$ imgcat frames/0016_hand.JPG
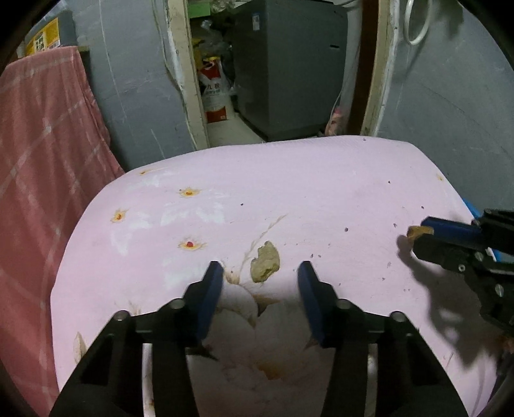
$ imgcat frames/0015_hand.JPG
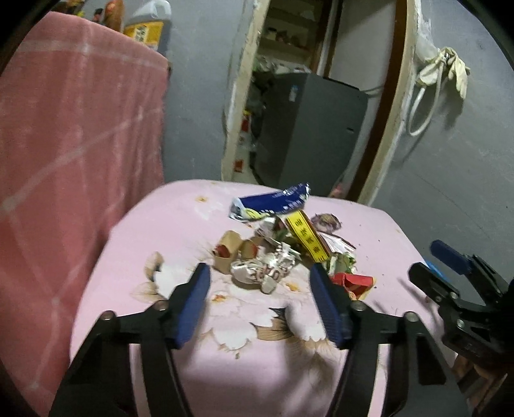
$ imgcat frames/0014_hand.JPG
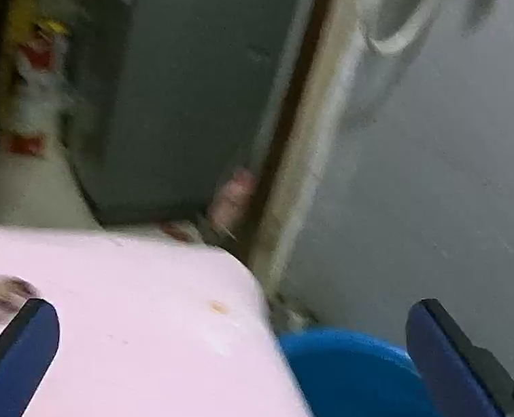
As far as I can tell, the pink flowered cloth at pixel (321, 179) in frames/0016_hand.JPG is 16.2 centimetres from the camera.
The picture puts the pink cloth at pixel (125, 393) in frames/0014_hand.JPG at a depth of 21.1 centimetres.
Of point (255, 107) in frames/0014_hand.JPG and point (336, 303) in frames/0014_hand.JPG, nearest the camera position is point (336, 303) in frames/0014_hand.JPG.
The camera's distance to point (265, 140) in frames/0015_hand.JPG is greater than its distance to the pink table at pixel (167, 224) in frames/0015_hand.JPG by 113.1 centimetres.
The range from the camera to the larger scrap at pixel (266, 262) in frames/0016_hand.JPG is 12.1 centimetres.
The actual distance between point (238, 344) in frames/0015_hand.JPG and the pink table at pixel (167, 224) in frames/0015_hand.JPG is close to 15.0 centimetres.
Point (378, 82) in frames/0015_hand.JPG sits 84.6 centimetres from the camera.
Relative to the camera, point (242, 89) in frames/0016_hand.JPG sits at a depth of 105.8 centimetres.
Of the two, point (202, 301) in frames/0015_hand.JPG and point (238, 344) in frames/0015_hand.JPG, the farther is point (238, 344) in frames/0015_hand.JPG.
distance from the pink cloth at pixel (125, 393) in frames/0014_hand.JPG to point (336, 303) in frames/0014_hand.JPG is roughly 84.6 centimetres
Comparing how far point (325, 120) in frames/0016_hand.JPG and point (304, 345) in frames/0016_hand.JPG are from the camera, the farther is point (325, 120) in frames/0016_hand.JPG.
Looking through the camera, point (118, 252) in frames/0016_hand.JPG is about 11.9 centimetres away.
